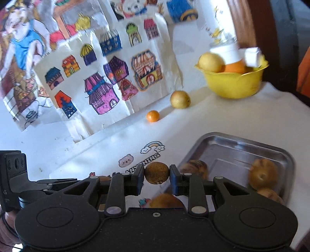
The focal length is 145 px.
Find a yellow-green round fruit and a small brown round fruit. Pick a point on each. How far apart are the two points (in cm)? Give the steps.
Yellow-green round fruit: pixel (180, 99), depth ≈ 37.6 cm
Small brown round fruit: pixel (157, 173), depth ≈ 13.0 cm
Gap in the image plane ≈ 14.2 cm
Depth gap = 37.6 - 13.0 = 24.6 cm
Distance = √(gap in the image plane² + depth gap²) = √(14.2² + 24.6²) = 28.4 cm
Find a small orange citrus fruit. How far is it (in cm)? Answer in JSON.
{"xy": [153, 116], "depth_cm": 39.1}
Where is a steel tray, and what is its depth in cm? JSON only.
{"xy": [279, 153], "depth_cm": 18.3}
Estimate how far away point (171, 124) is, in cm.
37.4
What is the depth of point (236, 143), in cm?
24.5
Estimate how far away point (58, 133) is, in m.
0.356
